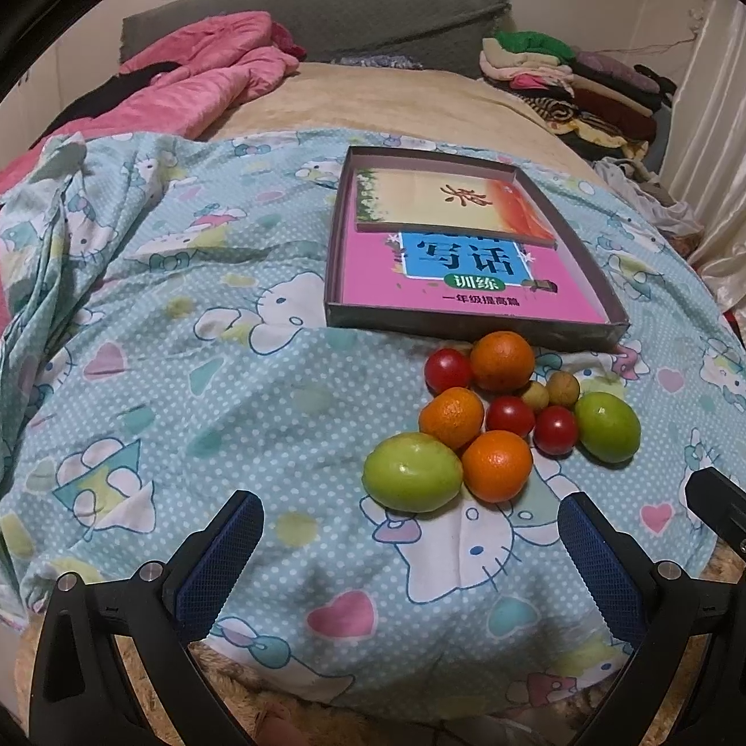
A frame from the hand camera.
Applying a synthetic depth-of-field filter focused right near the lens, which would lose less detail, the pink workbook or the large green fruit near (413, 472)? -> the large green fruit
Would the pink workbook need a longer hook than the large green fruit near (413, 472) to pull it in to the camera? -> yes
